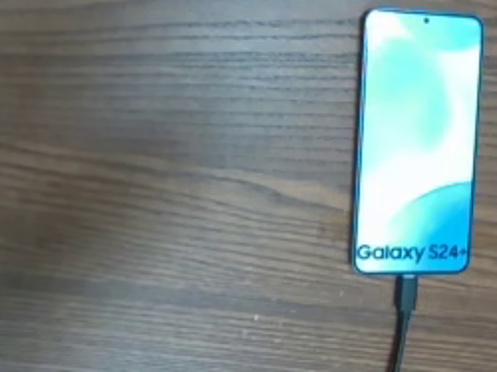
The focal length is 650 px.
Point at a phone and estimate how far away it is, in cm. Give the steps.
Position in the image: (422, 46)
Endpoints: (410, 274), (423, 13)
Size in the image = sqrt((423 - 410)^2 + (274 - 13)^2) = 261 px
True size: about 15.5 cm
Distance = focal length * true size / size in the image = 650 * 15.5 / 261 = 38.6 cm
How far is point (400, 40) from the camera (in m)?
0.379
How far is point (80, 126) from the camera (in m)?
0.356
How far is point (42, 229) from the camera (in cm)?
35.6
